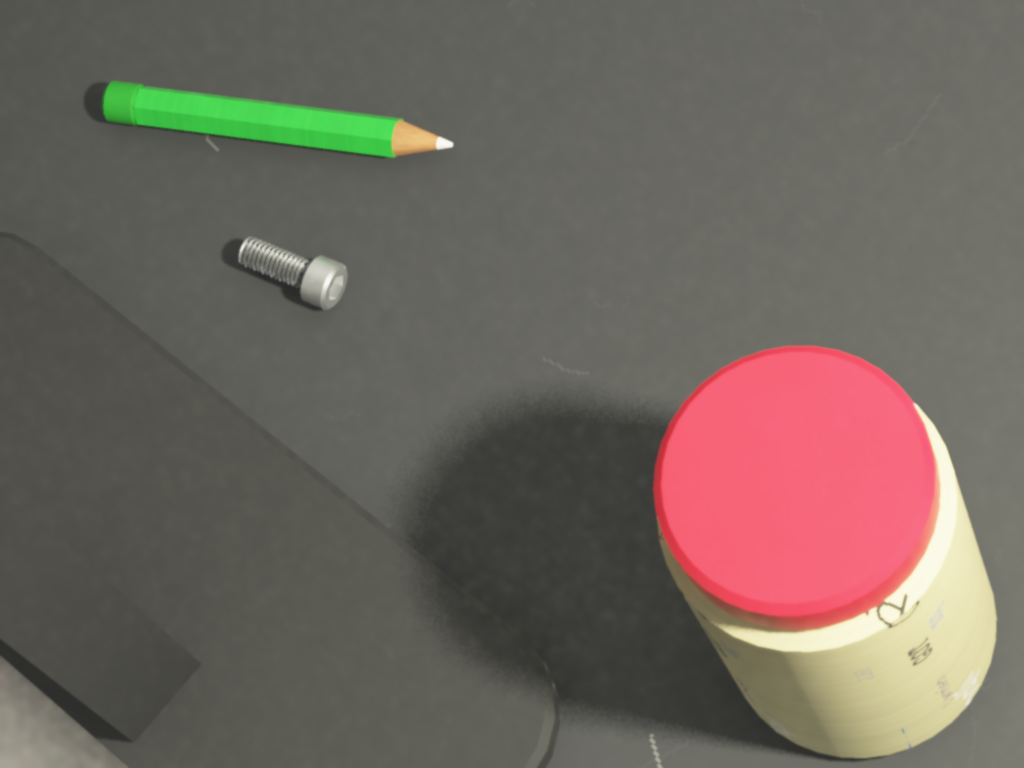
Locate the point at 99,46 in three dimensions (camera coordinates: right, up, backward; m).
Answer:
(-0.109, 0.090, -0.933)

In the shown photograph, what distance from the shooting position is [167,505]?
2.862ft

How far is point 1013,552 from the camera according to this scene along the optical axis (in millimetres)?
832

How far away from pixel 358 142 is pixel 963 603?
0.719 ft

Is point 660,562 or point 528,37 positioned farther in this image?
point 528,37

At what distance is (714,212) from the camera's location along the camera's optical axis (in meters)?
0.878

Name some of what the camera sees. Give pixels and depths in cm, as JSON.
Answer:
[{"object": "jar", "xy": [826, 550], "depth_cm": 71.7}]

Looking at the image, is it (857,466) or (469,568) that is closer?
(857,466)

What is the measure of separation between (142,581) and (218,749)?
48mm

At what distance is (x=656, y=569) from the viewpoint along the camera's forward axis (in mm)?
850

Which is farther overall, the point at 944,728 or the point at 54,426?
the point at 54,426

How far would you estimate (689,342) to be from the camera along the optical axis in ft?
2.847

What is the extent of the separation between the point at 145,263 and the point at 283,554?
95 mm

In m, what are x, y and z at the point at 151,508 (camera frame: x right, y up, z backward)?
(-0.090, -0.031, -0.873)

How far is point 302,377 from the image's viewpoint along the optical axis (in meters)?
0.887

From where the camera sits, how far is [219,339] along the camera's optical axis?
896mm

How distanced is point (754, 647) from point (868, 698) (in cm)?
4.4

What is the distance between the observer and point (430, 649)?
0.844 metres
